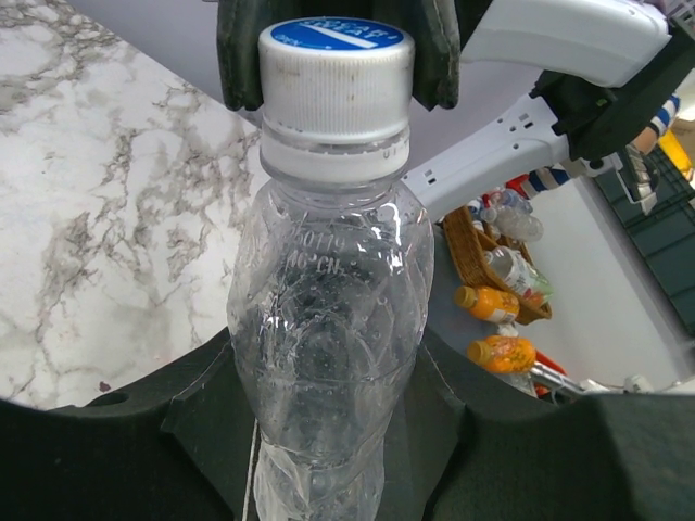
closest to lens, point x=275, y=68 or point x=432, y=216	point x=275, y=68
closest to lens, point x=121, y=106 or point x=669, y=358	point x=121, y=106
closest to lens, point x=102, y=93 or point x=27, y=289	point x=27, y=289
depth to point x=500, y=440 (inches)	1.9
